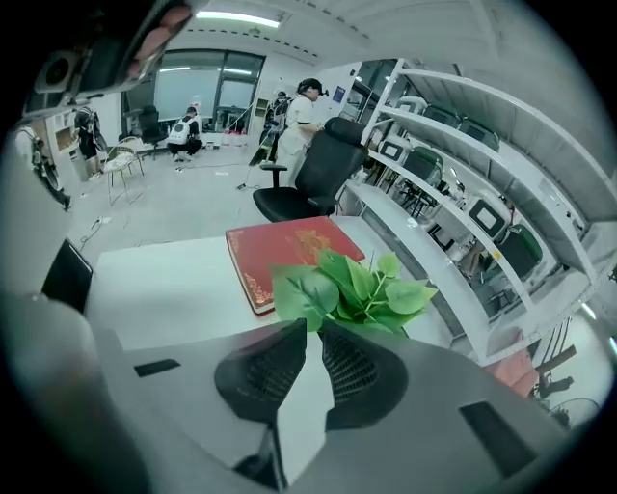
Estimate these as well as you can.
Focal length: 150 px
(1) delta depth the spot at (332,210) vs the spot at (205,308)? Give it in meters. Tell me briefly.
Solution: 0.926 m, approximately.
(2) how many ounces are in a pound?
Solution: 16 ounces
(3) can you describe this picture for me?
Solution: it's a wide fisheye view from a gripper over a white table with a red book and green leaves, in a bright room with an office chair, shelves and people working behind.
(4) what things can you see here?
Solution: there's a red book, some green leaves, a white table, a black office chair, white shelves and a few people in the background.
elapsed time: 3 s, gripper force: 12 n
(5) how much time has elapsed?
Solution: 3 seconds have elapsed.
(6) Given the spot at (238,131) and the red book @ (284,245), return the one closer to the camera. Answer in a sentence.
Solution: That would be the red book @ (284,245).
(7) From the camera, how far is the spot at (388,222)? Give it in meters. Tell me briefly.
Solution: Maybe 1.118 m.
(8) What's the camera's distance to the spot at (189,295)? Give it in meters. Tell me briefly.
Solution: Around 0.206 m.
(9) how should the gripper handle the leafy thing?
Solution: grip it gently near the stems and lift slowly so the leaves don't get bent or torn.
